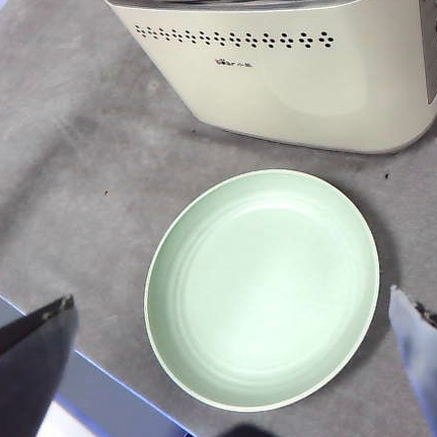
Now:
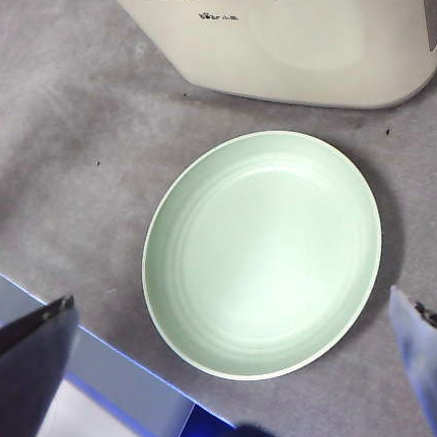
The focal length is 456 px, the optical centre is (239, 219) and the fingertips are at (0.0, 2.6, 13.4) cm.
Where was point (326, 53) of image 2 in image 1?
[332, 101]
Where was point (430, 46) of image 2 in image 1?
[429, 98]
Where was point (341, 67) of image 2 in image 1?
[345, 114]
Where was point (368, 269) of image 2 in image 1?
[366, 306]
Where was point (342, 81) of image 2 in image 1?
[345, 127]
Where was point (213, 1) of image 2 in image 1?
[230, 49]
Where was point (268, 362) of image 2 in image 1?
[265, 394]
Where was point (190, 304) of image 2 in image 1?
[189, 334]
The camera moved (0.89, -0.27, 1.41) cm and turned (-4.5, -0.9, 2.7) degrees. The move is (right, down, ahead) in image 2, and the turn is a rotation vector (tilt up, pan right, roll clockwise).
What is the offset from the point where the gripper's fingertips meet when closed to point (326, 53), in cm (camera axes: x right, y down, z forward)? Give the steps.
In image 1: (332, 101)
Lens distortion: small
Corrected for the turn = (332, 101) rotated by (4.5, 0.9, -2.7) degrees = (335, 57)
Disparity in x = 335 − 326 = 9 px, too small to triangulate
Depth by eye ≈ 31.2 cm
Right of the camera = (x − centre x) × depth / focal length = (326 − 239) × 31.2 / 456 = 6.0 cm
Down from the camera = (y − centre y) × depth / focal length = (53 − 219) × 31.2 / 456 = -11.4 cm
From the fingertips = (right, down, depth) − fingertips = (6.0, -11.4, 31.2) − (0.0, 2.6, 13.4) = (6.0, -14.0, 17.8) cm
Between the fingers? no
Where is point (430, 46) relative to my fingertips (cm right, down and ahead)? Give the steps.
In image 1: (429, 98)
Lens distortion: small
Corrected for the turn = (429, 98) rotated by (4.5, 0.9, -2.7) degrees = (435, 48)
Disparity in x = 435 − 430 = 5 px, too small to triangulate
Depth by eye ≈ 31.8 cm
Right of the camera = (x − centre x) × depth / focal length = (430 − 239) × 31.8 / 456 = 13.3 cm
Down from the camera = (y − centre y) × depth / focal length = (46 − 219) × 31.8 / 456 = -12.1 cm
From the fingertips = (right, down, depth) − fingertips = (13.3, -12.1, 31.8) − (0.0, 2.6, 13.4) = (13.3, -14.7, 18.4) cm
Between the fingers? no
